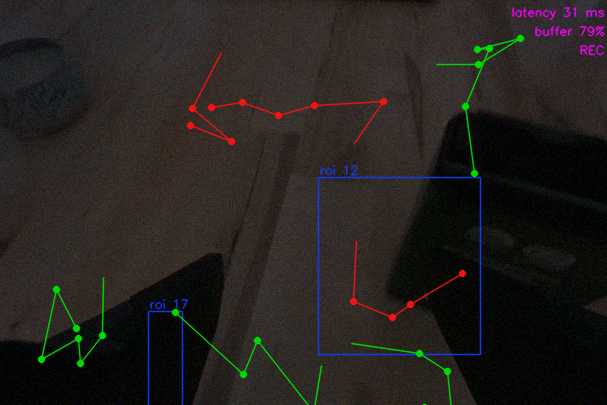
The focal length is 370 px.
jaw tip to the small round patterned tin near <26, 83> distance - 20.5 cm
